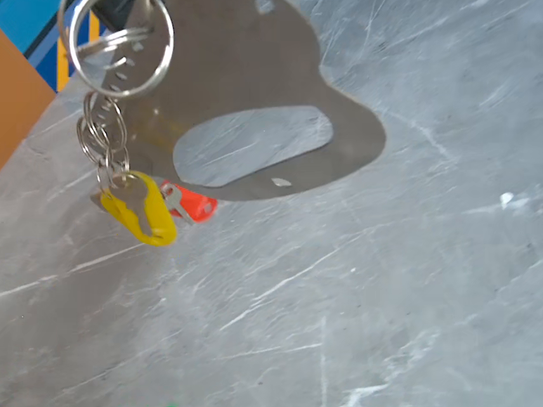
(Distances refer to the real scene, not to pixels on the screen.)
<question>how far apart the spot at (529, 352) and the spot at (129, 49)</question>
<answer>13.2 inches</answer>
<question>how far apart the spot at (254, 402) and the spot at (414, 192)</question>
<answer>8.5 inches</answer>
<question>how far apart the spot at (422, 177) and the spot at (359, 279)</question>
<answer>4.1 inches</answer>
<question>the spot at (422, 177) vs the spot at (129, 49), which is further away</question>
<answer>the spot at (422, 177)</answer>
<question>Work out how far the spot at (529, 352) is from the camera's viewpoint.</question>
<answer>13.0 inches</answer>
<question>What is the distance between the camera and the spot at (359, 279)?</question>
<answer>14.9 inches</answer>
